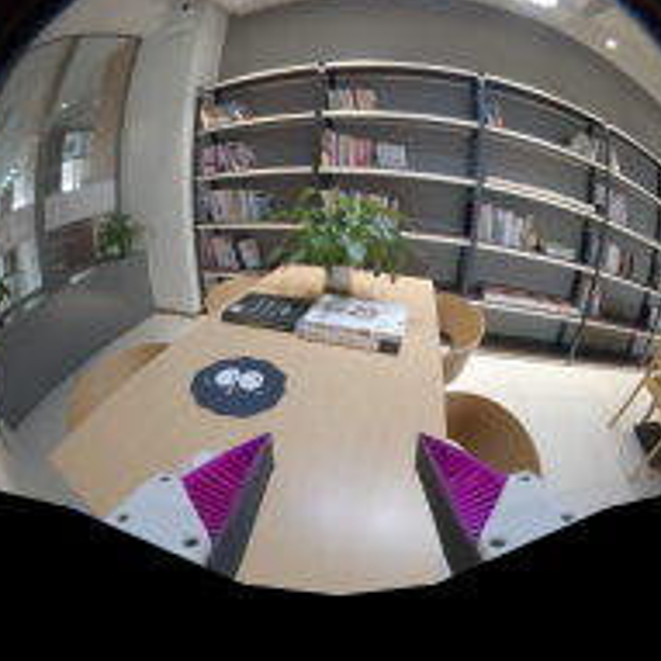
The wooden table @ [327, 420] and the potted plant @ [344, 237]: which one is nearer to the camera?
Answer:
Pretty sure it's the wooden table.
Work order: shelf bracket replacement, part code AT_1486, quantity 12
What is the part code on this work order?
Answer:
AT_1486
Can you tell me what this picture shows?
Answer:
A gripper with purple ribbed fingers reaches over a light wooden table holding books, a leafy plant and a dark mat with a cartoon face, with bookshelves behind.
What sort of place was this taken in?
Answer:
It looks like a library or reading area with shelves of books along the wall.
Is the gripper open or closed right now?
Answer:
The gripper is open, with a wide gap between its two fingers.
